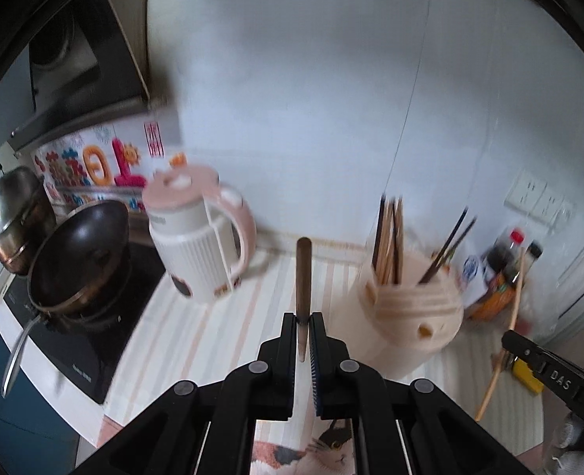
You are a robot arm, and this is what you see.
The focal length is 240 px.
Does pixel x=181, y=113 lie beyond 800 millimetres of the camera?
no
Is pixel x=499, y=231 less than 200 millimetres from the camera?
no
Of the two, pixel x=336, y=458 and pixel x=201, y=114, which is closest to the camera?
pixel x=336, y=458
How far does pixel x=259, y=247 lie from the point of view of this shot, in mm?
555 millimetres
